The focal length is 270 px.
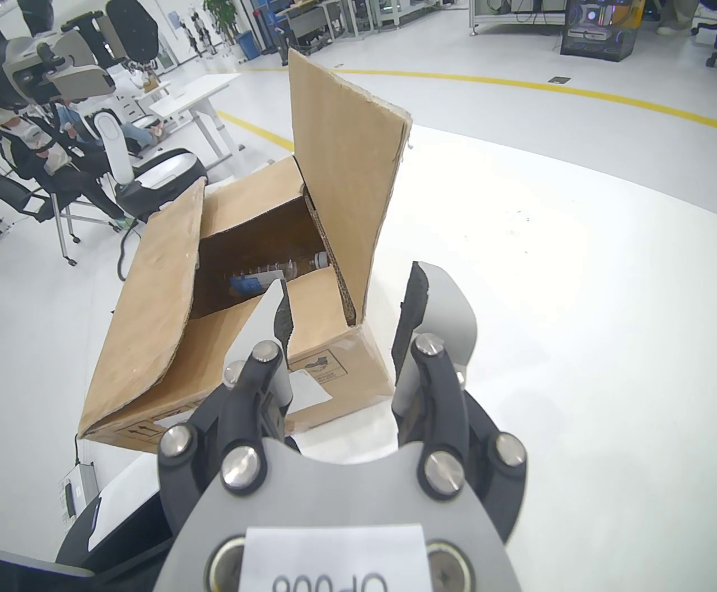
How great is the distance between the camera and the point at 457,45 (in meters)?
2.771

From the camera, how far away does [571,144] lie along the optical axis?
1.391 meters

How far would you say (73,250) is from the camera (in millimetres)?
2419

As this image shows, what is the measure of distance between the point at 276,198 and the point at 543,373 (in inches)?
13.72

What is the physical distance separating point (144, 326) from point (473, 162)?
564 millimetres

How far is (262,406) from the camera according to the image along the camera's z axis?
75 millimetres

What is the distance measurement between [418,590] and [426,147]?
2.137 feet

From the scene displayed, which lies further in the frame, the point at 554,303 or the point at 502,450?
the point at 554,303

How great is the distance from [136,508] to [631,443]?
0.847 metres

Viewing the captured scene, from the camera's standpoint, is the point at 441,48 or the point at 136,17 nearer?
the point at 136,17

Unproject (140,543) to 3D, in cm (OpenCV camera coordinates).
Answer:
(-44.4, 54.0, 53.9)

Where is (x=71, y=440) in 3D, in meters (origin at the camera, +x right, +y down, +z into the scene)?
(-1.304, 0.697, 1.199)

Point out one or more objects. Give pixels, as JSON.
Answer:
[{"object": "bottle", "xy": [279, 267]}]

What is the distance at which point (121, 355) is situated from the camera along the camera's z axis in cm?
22.7

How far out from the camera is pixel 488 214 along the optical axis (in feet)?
1.354

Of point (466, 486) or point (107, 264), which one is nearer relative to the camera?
point (466, 486)

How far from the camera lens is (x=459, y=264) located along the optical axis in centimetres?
37.7

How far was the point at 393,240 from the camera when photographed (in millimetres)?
437
